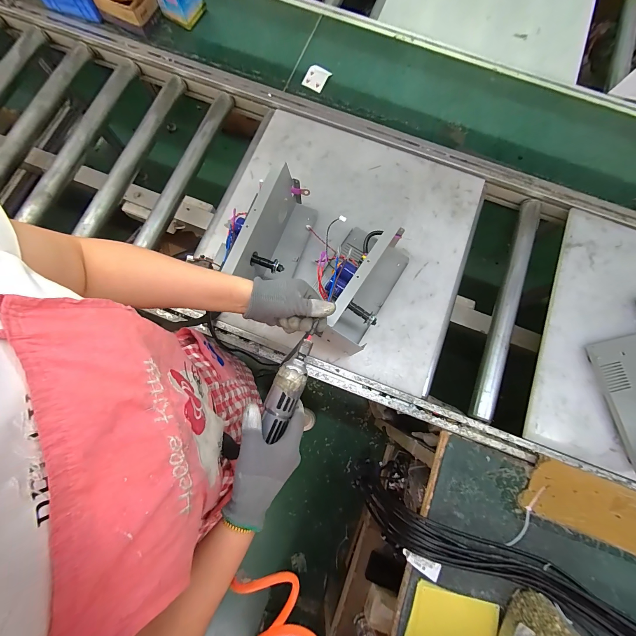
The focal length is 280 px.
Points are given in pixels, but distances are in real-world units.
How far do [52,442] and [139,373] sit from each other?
0.075 meters

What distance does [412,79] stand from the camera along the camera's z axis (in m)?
0.825

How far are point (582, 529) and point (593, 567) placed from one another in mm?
61

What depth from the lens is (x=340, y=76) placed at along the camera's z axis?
80.4 centimetres

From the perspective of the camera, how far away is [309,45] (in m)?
0.807

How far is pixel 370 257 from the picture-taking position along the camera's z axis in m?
0.499

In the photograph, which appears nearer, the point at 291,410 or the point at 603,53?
the point at 291,410

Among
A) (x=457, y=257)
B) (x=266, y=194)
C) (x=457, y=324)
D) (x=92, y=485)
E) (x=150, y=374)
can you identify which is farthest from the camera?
(x=457, y=324)

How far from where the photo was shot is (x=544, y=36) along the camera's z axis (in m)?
0.859

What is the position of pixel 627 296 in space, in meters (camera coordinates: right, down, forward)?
(0.737, -0.051, 0.679)

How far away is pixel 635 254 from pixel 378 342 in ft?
2.230

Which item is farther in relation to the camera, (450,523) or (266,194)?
(450,523)

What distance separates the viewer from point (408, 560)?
1.877ft

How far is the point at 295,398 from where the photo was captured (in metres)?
0.384

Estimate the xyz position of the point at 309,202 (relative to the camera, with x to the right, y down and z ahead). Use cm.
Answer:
(-2.0, -28.9, 71.6)

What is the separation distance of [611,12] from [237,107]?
1.760 metres

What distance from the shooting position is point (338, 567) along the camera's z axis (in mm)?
1151

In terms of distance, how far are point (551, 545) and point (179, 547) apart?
0.728 metres

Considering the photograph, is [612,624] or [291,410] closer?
[291,410]

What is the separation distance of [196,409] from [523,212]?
904 mm

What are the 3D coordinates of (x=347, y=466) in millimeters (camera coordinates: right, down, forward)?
(133, 661, 1268)

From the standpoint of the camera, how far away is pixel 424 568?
21.93 inches

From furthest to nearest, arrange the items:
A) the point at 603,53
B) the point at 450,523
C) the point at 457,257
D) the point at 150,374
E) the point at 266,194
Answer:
the point at 603,53, the point at 457,257, the point at 450,523, the point at 266,194, the point at 150,374
